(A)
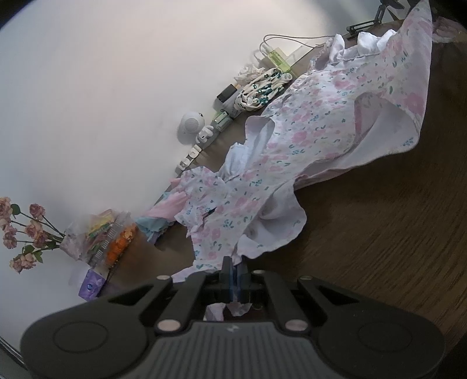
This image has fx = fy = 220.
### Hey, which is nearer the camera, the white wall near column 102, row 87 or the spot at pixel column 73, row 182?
white wall near column 102, row 87

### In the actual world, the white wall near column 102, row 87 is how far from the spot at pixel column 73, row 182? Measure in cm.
39.5

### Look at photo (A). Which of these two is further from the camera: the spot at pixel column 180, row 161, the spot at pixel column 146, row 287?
spot at pixel column 180, row 161

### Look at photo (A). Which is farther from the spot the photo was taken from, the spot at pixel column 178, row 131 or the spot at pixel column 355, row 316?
spot at pixel column 178, row 131

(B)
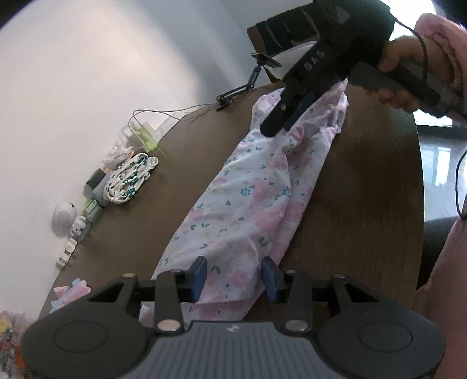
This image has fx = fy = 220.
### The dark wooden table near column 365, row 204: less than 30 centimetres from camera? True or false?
True

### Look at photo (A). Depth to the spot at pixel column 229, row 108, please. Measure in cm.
64.3

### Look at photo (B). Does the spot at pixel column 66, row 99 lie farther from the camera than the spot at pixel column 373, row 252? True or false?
True

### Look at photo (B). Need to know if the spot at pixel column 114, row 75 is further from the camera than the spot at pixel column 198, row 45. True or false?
False

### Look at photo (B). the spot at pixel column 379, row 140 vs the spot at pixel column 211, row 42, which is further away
spot at pixel column 211, row 42

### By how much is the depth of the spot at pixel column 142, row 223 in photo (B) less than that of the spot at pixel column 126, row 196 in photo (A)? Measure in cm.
41.9

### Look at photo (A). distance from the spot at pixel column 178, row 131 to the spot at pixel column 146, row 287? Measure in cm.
72.2

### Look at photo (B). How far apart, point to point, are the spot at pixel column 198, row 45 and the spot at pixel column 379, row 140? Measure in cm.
100.5

